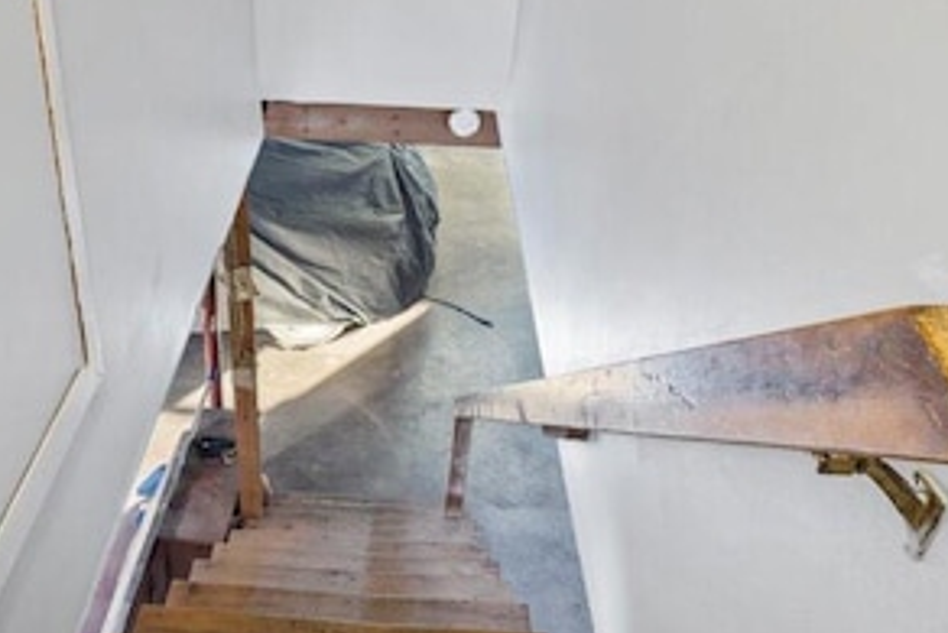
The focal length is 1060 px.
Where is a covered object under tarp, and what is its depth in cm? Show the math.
Pixel: (339, 235)
Endpoints: (277, 345), (391, 147)
Size in the image = sqrt((391 - 277)^2 + (345 - 147)^2) = 228 px
Real size: about 72.5 cm
Depth = focal length * real size / size in the image = 1060 * 72.5 / 228 = 337.1 cm
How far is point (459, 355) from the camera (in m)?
3.251
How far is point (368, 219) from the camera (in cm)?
338.7
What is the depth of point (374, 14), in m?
2.165
